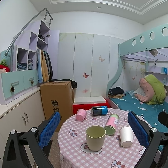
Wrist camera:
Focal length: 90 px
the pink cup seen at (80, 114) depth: 51.8 centimeters
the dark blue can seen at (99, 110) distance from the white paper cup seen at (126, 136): 29.1 centimeters
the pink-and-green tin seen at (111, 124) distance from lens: 39.6 centimeters
